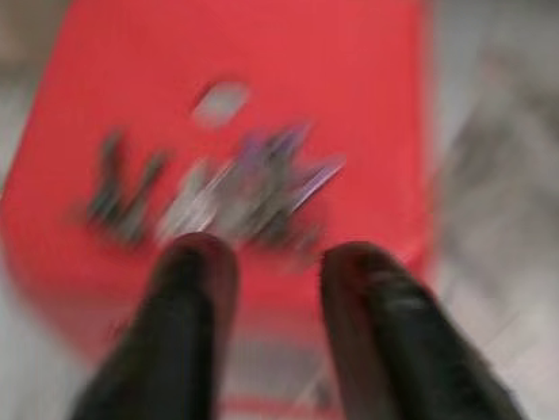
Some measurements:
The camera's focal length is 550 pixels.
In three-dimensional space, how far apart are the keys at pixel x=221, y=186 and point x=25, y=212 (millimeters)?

120 millimeters.

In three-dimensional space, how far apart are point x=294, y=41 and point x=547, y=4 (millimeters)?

781 millimeters.

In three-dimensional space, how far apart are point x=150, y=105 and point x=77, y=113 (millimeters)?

49 millimeters.

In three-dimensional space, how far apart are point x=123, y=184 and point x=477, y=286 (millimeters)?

589 millimeters.

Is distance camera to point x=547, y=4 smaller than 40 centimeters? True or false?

False.

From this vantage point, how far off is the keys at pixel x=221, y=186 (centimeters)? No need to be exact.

31 centimeters.

